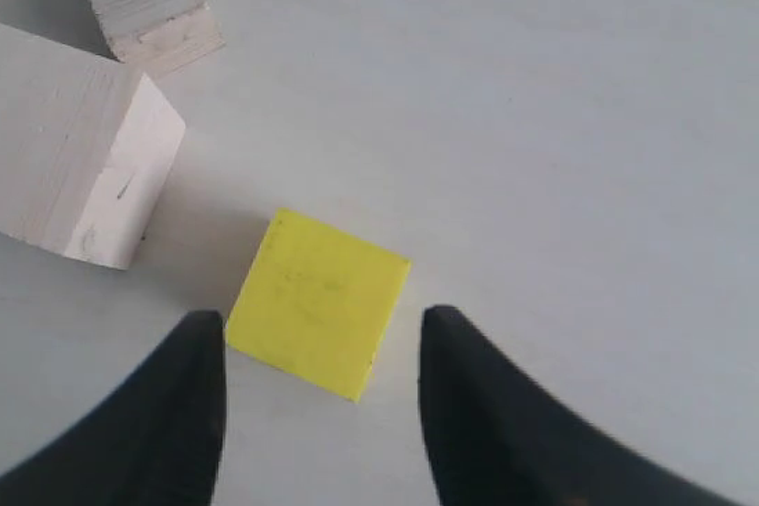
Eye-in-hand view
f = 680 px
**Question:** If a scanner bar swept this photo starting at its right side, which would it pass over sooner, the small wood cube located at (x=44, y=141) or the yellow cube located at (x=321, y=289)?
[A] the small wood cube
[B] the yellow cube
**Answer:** B

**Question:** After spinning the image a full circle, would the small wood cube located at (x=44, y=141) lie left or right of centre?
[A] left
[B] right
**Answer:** A

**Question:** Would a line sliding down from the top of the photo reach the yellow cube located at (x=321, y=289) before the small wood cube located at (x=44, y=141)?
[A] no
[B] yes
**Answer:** A

